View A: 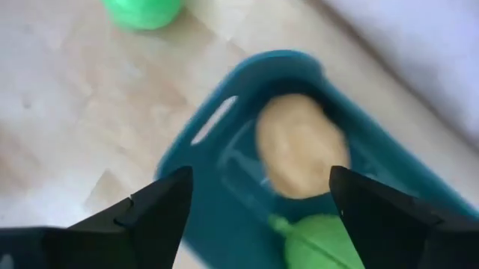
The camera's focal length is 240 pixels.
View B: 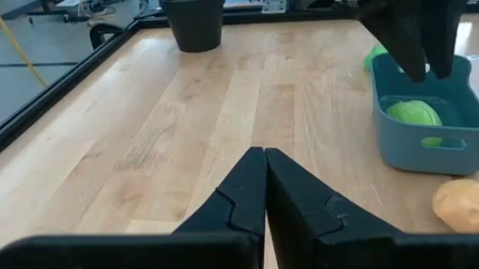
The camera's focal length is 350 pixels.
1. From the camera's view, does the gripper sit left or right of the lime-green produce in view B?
left
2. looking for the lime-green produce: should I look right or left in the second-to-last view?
left
